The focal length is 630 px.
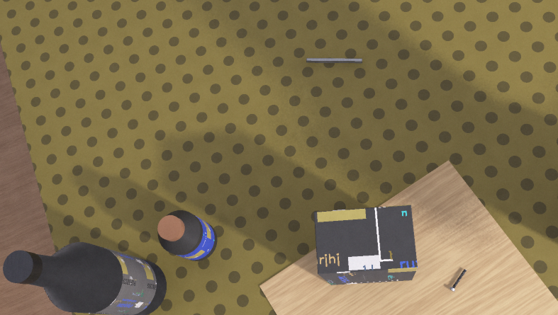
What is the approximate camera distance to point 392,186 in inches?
33.20

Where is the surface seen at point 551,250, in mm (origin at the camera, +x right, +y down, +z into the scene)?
(341, 117, 789)

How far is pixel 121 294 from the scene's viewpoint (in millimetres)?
719

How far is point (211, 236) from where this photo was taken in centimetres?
83.6

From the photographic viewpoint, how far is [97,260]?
2.215ft

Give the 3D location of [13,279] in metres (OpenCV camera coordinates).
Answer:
(-0.243, 0.112, 0.575)

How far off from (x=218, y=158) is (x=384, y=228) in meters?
0.315

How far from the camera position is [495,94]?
853mm

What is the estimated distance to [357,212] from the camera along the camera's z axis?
0.670m

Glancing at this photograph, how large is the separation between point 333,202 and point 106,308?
322 millimetres

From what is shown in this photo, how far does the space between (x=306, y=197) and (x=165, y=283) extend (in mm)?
225

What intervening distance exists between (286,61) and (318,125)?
11.2cm

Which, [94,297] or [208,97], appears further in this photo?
[208,97]

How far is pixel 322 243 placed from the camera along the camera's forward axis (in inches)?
26.29

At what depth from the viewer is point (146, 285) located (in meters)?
0.785

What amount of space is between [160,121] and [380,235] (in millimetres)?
409

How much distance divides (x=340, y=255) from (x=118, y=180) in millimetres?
395

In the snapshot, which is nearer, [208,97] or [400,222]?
[400,222]

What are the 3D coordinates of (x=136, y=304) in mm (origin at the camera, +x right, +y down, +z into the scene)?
(-176, 182, 777)

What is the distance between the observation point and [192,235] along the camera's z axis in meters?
0.775
